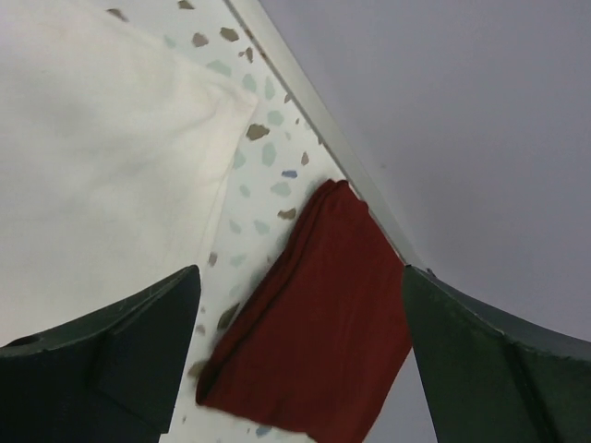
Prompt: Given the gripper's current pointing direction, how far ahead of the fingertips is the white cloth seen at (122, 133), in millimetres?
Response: 99 mm

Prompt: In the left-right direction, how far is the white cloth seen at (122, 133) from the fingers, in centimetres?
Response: 11 cm to the left

